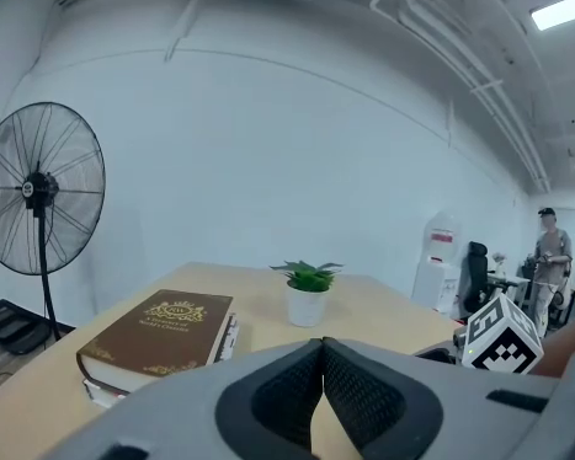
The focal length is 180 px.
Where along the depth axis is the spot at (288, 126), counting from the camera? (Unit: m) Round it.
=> 1.12
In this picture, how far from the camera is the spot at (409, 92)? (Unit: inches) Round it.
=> 51
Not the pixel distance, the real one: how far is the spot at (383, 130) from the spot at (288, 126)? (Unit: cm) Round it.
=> 74
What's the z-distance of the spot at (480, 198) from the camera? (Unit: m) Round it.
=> 1.56
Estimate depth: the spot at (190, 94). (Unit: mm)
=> 985
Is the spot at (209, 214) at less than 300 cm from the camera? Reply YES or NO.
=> YES.
